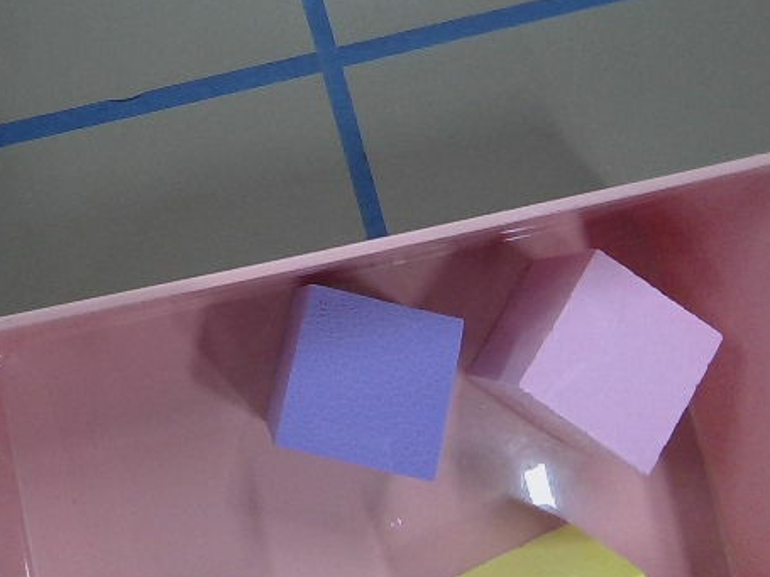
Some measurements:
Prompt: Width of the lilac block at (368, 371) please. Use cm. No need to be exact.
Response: 6 centimeters

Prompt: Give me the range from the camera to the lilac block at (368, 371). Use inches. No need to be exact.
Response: 12 inches

